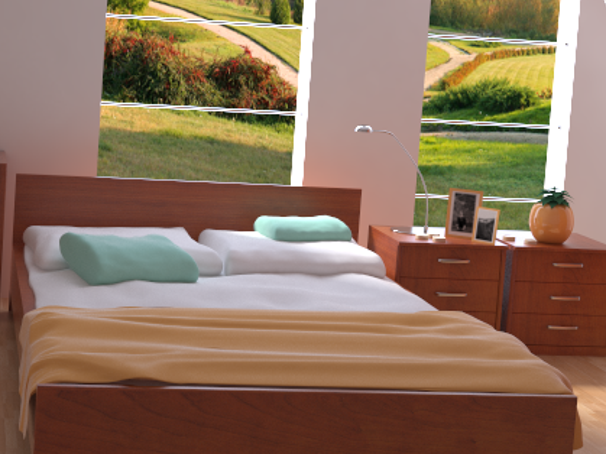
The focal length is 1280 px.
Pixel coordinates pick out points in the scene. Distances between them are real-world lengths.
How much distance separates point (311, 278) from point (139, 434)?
1574 mm

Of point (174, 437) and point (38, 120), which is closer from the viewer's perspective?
point (174, 437)

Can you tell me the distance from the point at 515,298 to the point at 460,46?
9.23 feet

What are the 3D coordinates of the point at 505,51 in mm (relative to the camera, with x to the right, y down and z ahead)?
(1178, -1032, 7626)

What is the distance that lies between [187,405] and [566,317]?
2.34 m

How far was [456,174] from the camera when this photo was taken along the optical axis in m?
7.74

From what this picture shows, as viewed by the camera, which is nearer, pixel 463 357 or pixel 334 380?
pixel 334 380

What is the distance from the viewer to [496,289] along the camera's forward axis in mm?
5121

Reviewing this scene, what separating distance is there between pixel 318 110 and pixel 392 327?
5.91 ft

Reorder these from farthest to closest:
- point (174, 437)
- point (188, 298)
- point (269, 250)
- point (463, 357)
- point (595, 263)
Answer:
1. point (595, 263)
2. point (269, 250)
3. point (188, 298)
4. point (463, 357)
5. point (174, 437)

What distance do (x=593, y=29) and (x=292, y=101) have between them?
2.27 metres

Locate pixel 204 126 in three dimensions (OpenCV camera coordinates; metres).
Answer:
(-0.58, -0.59, 7.55)

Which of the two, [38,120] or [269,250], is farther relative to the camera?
[38,120]

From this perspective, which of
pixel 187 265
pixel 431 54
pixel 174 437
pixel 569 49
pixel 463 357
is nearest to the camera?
pixel 174 437

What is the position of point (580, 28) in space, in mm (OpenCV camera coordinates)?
(1218, -881, 5777)

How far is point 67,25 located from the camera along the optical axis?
5.20 meters

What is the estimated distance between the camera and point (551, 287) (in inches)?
204

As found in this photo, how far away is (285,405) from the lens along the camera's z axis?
132 inches

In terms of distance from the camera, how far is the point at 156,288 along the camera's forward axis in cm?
427

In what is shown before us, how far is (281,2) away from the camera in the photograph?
24.6 ft

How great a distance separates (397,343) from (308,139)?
192 cm

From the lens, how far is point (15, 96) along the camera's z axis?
5202mm

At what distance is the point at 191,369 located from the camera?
3375 mm
